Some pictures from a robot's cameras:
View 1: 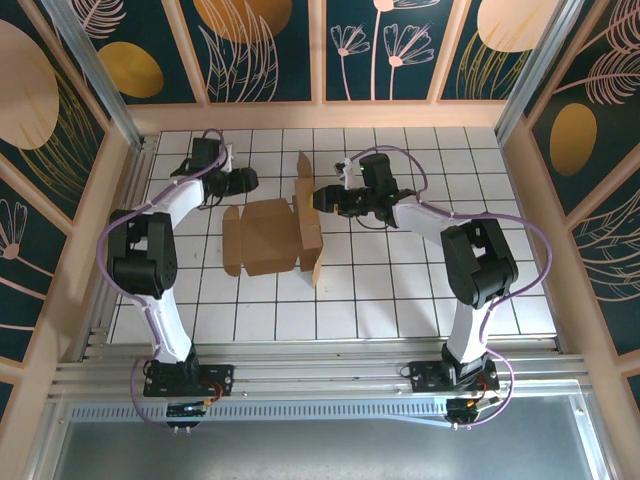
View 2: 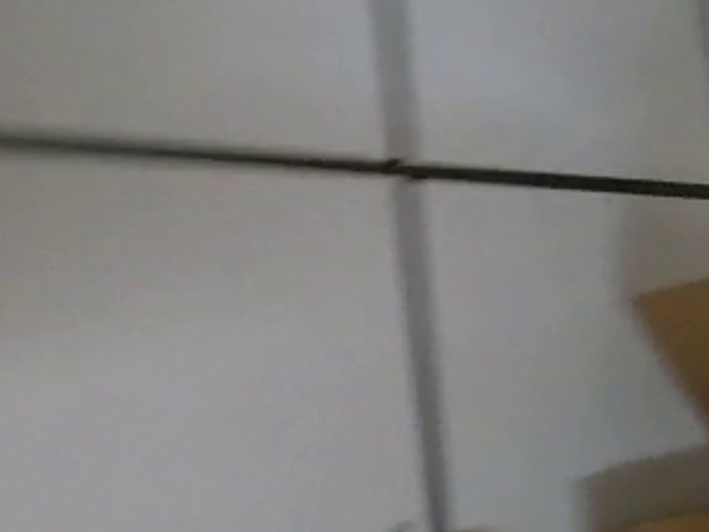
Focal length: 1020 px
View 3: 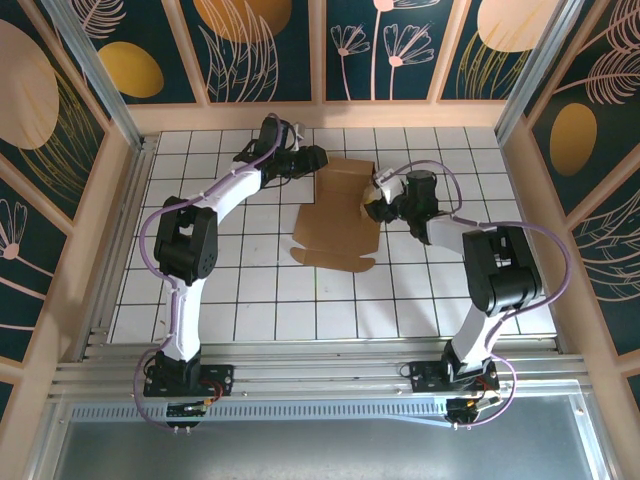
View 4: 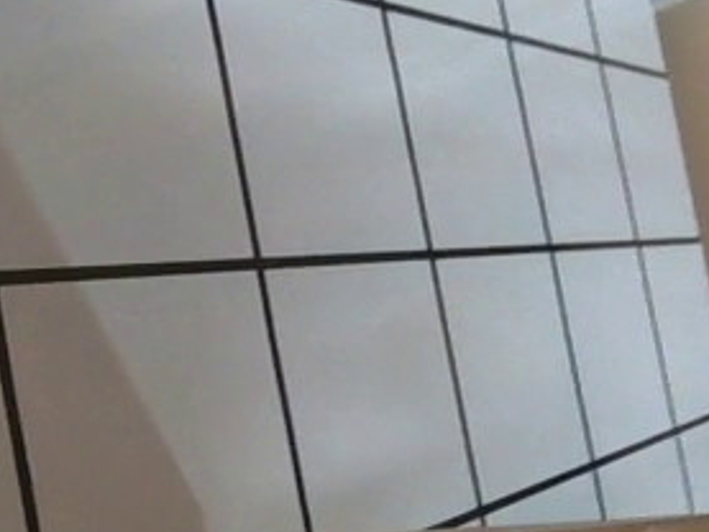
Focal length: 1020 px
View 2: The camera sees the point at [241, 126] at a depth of 20.9 cm.
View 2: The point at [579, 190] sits 25.1 cm from the camera.
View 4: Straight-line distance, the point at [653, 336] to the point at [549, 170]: 12.0 cm.
